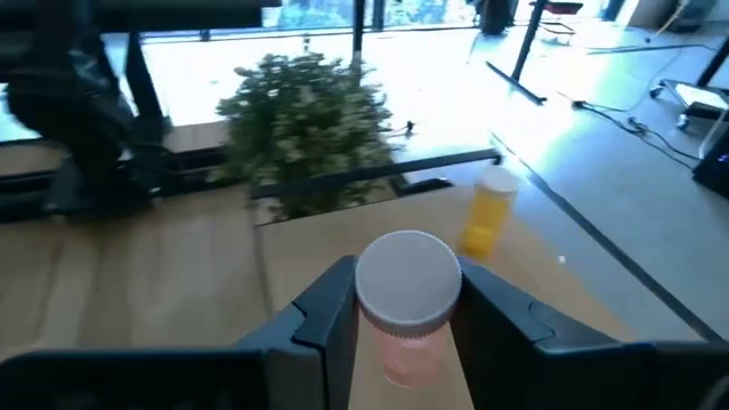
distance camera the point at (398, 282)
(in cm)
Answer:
About 8.8 centimetres.
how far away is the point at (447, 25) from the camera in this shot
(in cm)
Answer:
About 360.4 centimetres.
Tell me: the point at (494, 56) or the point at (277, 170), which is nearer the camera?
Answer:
The point at (277, 170).
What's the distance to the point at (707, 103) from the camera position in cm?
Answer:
About 254.3 centimetres.
